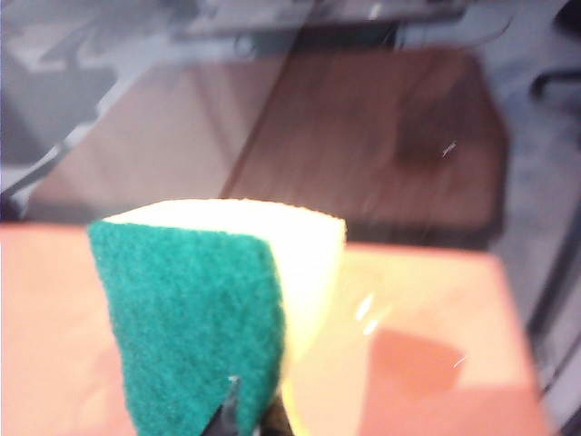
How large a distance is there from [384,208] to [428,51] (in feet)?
1.42

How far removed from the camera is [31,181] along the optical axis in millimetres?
733

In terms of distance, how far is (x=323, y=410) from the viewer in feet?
1.25

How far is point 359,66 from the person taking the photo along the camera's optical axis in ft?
2.68

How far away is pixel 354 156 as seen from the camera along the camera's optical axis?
63.3 centimetres

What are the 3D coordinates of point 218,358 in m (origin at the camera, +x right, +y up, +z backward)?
(-0.017, -0.031, -0.090)

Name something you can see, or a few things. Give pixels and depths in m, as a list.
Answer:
- sponge (210, 310): 0.090 m

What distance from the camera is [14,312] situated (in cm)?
52.6

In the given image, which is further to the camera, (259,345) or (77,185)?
(77,185)

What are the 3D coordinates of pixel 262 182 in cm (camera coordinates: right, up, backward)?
(-5.0, 5.3, -62.9)

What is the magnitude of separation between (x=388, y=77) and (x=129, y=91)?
21.99 inches

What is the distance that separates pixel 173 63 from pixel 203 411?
39.60 inches

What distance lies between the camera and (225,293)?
87 millimetres

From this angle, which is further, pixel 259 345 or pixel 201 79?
pixel 201 79

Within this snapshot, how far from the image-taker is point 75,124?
840 millimetres

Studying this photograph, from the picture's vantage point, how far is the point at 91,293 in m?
0.53

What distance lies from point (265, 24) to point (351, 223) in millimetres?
631

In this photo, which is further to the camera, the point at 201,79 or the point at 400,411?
the point at 201,79
